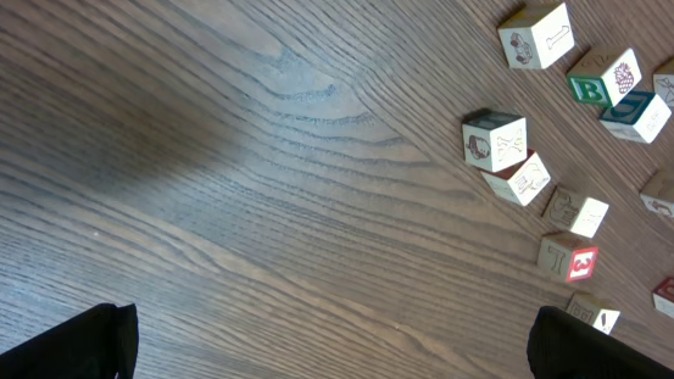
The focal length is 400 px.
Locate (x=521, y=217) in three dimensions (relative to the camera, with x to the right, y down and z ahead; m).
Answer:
(0.156, 0.024, 0.343)

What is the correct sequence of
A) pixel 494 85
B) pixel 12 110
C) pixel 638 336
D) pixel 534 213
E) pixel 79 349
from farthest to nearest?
pixel 638 336 → pixel 534 213 → pixel 494 85 → pixel 12 110 → pixel 79 349

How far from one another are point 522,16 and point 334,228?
0.618 ft

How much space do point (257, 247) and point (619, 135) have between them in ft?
1.035

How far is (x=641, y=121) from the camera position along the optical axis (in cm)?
31.6

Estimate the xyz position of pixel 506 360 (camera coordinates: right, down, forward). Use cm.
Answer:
(16.8, 17.0, 40.1)

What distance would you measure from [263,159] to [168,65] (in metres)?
0.074

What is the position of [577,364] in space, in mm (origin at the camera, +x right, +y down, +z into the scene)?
(44, 32, 75)

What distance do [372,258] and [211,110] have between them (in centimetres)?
15.6

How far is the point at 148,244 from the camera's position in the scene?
0.228 m

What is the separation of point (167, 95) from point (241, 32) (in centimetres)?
5.3

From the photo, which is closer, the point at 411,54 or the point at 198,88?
the point at 198,88

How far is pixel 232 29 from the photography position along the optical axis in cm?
20.9

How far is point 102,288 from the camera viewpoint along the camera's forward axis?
0.738ft

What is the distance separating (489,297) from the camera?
0.360 meters

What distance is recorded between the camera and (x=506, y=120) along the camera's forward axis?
0.899 ft

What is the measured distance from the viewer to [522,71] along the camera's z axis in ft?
0.967

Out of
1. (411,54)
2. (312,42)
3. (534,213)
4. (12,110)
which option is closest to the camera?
(12,110)

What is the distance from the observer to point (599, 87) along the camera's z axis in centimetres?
29.5

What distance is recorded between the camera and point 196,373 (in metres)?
0.268

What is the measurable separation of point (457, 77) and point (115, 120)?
0.707 feet

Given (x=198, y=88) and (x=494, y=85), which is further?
(x=494, y=85)

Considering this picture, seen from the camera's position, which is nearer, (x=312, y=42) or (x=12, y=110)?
(x=12, y=110)
